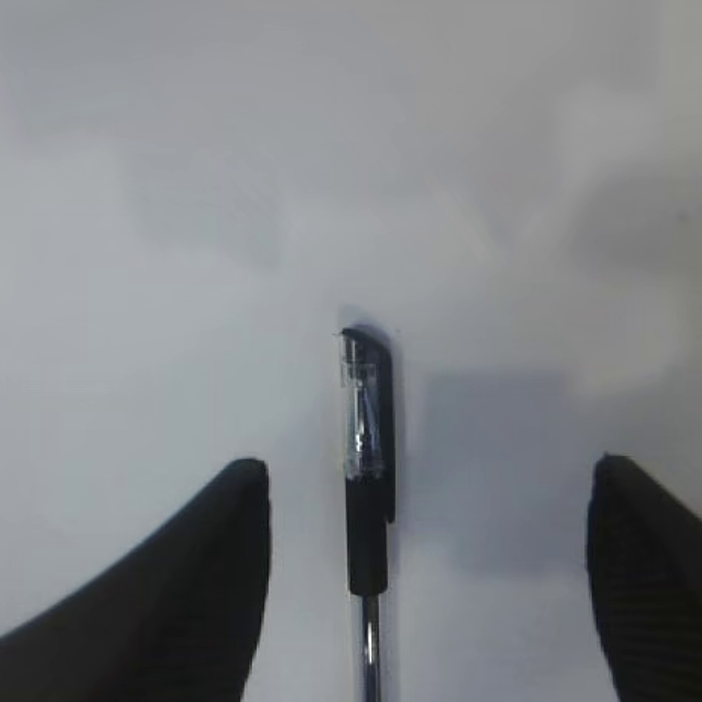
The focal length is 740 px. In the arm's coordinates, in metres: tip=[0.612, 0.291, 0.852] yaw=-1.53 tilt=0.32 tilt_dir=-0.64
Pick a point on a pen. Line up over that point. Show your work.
Pen: pixel (367, 461)
Going straight down, the gripper lands at: (370, 405)
Offset right in the picture ≈ -0.001 m
Offset up in the picture ≈ -0.014 m
Picture right, in the arm's axes = (cos(yaw), sin(yaw)) = (cos(-1.53), sin(-1.53)) = (0.041, -0.999)
Picture up, in the arm's axes = (-sin(yaw), cos(yaw)) = (0.999, 0.041)
Move = offset right * picture right + offset up * picture up = -0.001 * (0.041, -0.999) + (-0.014) * (0.999, 0.041) = (-0.014, 0.000) m
New position = tip + move = (0.612, 0.291) + (-0.014, 0.000) = (0.598, 0.291) m
Length of the move = sqrt((-0.014)^2 + 0.000^2) = 0.014 m
Lined up to begin with (within 0.02 m)? 0.014 < 0.02, so yes
